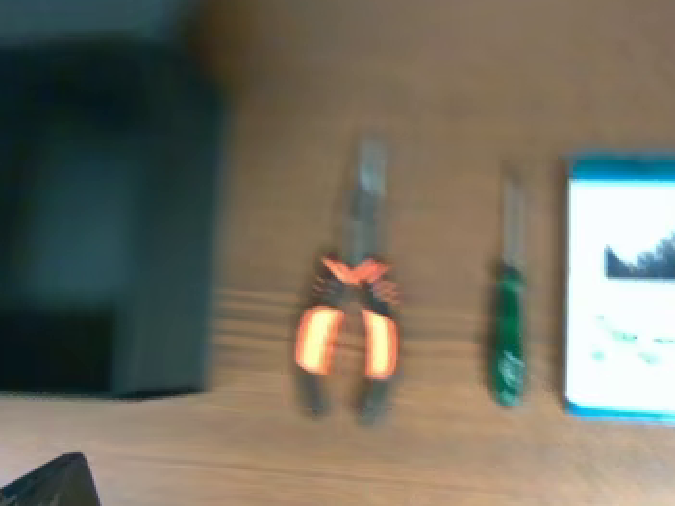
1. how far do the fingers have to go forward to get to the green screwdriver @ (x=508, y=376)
20.8 cm
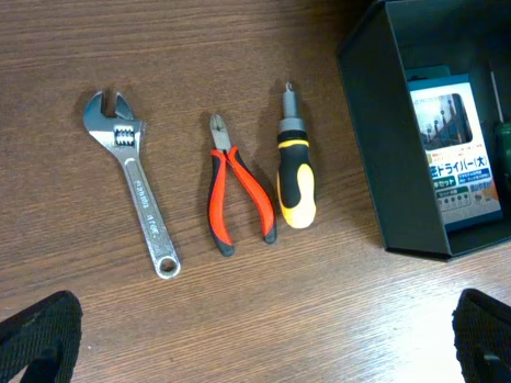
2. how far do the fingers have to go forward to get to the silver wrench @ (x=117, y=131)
18.5 cm
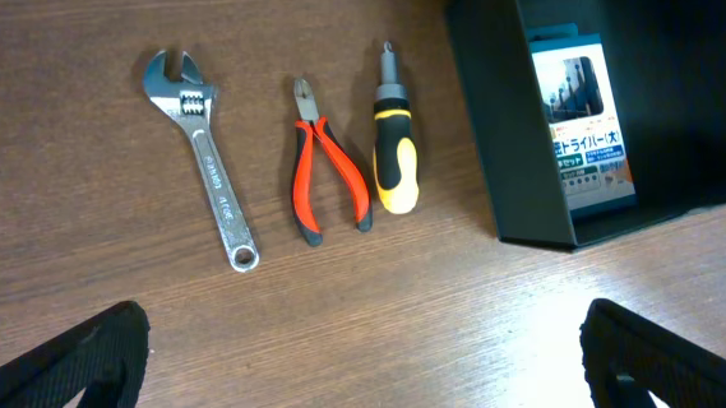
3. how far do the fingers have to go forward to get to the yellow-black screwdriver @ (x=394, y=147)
18.0 cm
